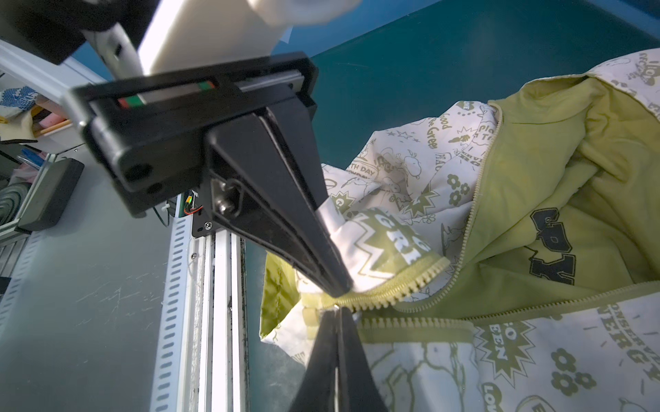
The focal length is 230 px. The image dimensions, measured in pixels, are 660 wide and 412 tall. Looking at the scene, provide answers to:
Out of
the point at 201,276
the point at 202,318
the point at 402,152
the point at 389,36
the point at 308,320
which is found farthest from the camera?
the point at 389,36

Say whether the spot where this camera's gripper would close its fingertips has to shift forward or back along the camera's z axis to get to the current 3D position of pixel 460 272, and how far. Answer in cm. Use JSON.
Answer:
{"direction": "forward", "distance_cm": 16.4}

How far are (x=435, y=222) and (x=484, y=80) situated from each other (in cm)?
30.2

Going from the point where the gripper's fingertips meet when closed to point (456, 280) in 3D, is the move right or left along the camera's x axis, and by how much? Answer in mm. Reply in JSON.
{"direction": "right", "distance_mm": 140}

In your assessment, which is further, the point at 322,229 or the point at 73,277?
the point at 73,277

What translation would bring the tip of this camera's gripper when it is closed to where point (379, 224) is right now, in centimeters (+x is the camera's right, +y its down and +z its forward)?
(2.3, -3.6, 1.0)

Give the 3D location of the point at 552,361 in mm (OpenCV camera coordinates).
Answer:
(203, 149, 214)

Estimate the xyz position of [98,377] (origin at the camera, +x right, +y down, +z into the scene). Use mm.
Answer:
(-341, 257, 339)

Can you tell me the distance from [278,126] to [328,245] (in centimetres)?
5.0

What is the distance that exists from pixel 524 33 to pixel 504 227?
1.301 feet

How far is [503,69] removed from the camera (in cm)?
40.8

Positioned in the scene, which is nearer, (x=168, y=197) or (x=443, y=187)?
(x=168, y=197)

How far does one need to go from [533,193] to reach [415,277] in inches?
10.35

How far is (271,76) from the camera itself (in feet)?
0.368

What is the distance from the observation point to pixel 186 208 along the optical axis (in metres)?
0.437

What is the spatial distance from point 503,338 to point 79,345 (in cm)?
59.8

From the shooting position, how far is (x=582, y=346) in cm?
21.1

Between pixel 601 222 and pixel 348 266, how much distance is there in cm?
34.1

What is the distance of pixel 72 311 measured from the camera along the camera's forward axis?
402 mm

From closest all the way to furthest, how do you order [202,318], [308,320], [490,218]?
[308,320], [490,218], [202,318]

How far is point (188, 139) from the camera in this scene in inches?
3.06

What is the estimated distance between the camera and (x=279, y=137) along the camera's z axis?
0.095 metres

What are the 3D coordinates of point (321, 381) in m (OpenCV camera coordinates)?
(-0.003, 0.048, 0.062)

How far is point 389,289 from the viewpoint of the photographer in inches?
3.73

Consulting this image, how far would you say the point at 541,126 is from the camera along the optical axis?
29.1 cm

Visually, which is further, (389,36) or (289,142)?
(389,36)

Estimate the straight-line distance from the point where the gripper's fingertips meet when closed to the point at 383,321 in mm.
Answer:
23
